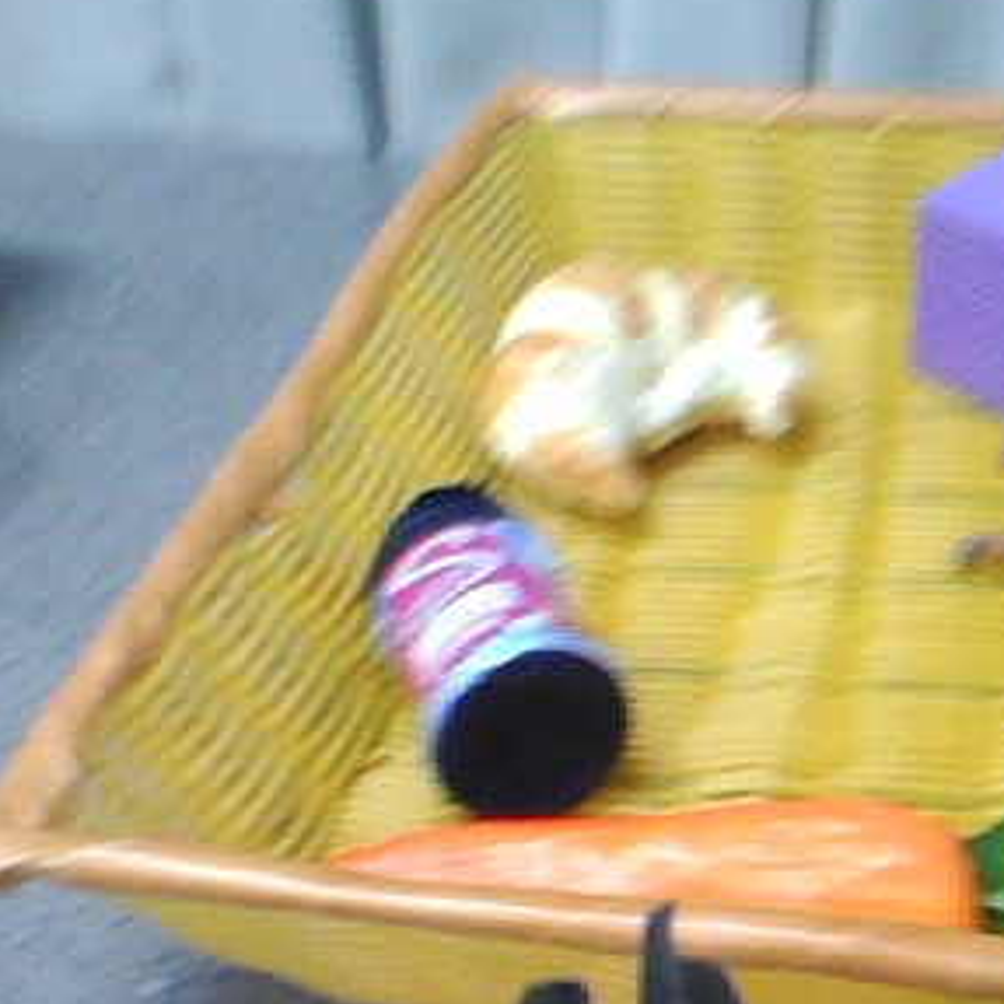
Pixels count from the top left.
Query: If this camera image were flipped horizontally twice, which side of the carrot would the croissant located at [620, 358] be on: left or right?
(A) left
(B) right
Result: (A)
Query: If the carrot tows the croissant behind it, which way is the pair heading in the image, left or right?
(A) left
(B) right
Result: (B)
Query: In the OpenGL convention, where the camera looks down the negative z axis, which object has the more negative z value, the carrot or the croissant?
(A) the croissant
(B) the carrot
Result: (A)
